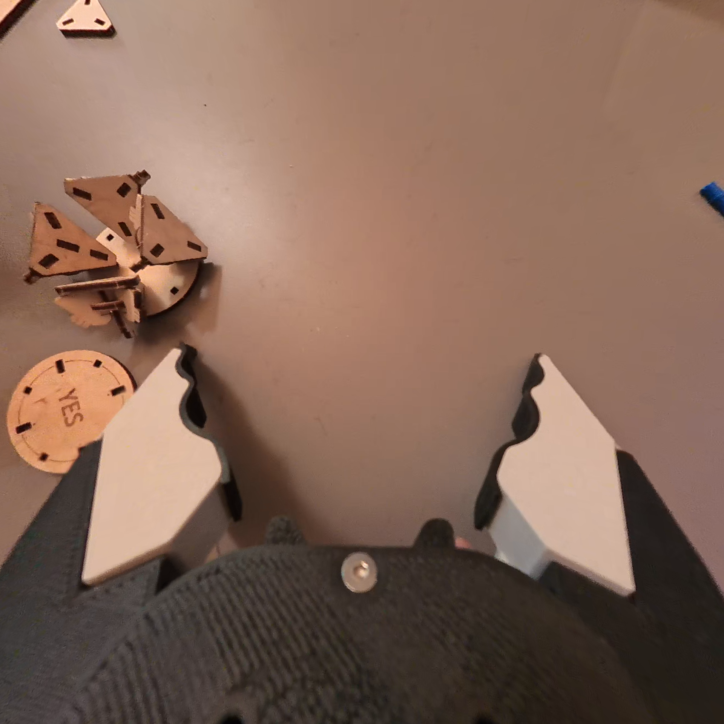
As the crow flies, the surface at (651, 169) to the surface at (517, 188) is 7.3 cm.
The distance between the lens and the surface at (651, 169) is 16.1 cm.
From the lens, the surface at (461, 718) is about 3.7 cm away.
